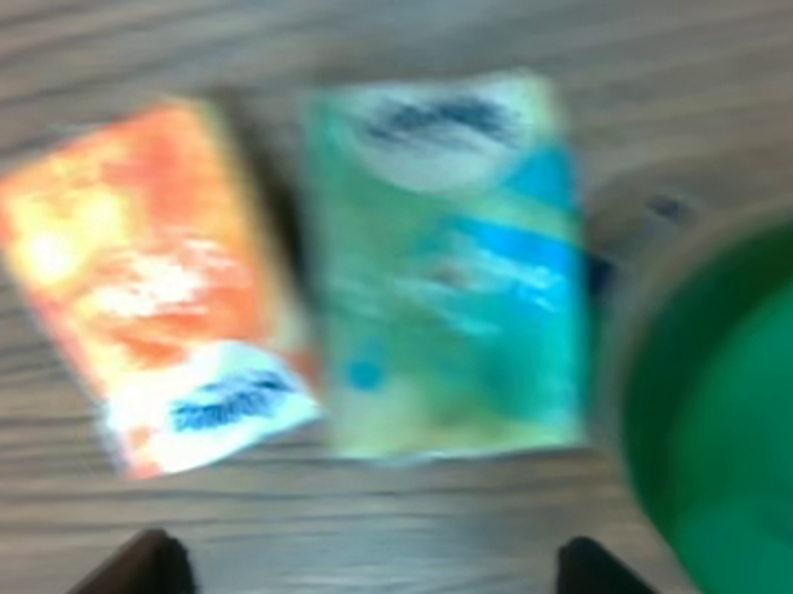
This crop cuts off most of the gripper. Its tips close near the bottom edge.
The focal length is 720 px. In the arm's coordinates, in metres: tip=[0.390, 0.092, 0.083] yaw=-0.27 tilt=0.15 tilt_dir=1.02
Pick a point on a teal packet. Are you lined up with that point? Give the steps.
Teal packet: pixel (446, 220)
Where the gripper would land: (377, 399)
Offset right in the picture ≈ 0.014 m
Offset up in the picture ≈ 0.036 m
Picture right, in the arm's axes = (cos(yaw), sin(yaw)) = (cos(-0.27), sin(-0.27)) = (0.964, -0.267)
Picture up, in the arm's axes = (-sin(yaw), cos(yaw)) = (0.267, 0.964)
Move = offset right * picture right + offset up * picture up = 0.014 * (0.964, -0.267) + 0.036 * (0.267, 0.964) = (0.023, 0.031) m
Goal = tip + move = (0.390, 0.092) + (0.023, 0.031) = (0.413, 0.123) m
Distance to move = sqrt(0.023^2 + 0.031^2) = 0.039 m
Lined up (within 0.02 m)? 0.039 >= 0.02, so no
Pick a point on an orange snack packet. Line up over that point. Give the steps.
Orange snack packet: pixel (125, 229)
Where the gripper would land: (377, 399)
Offset right in the picture ≈ -0.052 m
Offset up in the picture ≈ 0.033 m
Picture right, in the arm's axes = (cos(yaw), sin(yaw)) = (cos(-0.27), sin(-0.27)) = (0.964, -0.267)
Picture up, in the arm's axes = (-sin(yaw), cos(yaw)) = (0.267, 0.964)
Move = offset right * picture right + offset up * picture up = -0.052 * (0.964, -0.267) + 0.033 * (0.267, 0.964) = (-0.041, 0.046) m
Goal = tip + move = (0.390, 0.092) + (-0.041, 0.046) = (0.349, 0.138) m
Distance to move = sqrt((-0.041)^2 + 0.046^2) = 0.062 m
Lined up already (within 0.02 m)? 0.062 >= 0.02, so no
